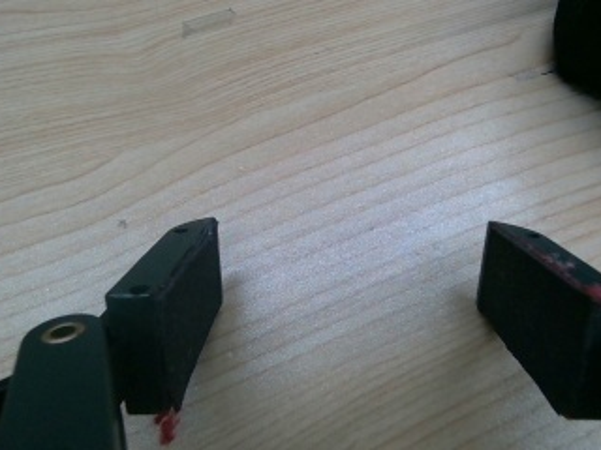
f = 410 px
> How far off is the surface at (412, 77) from the surface at (230, 235)? Reply in plain English.
That's roughly 8.8 centimetres.
> How far off is the surface at (391, 51) from the surface at (479, 98)? Reply in plain English.
That's roughly 3.8 centimetres.
> How far off is the surface at (36, 40) from the surface at (181, 113)? Reply in plain English.
That's roughly 7.2 centimetres.
> What's the z-distance of the surface at (181, 113) from the camera? Reply in plain English.
It's roughly 14.0 centimetres from the lens.
> Would you say the surface at (479, 98) is behind the surface at (239, 269), depth-wise, from the camera's view?
yes
> Give me the depth of the surface at (36, 40). Reply in plain English.
About 15.9 centimetres from the camera.
> Tell me how far into the scene the surface at (412, 77) sits, measured from the camera. Reply in plain English.
Maybe 14.7 centimetres.
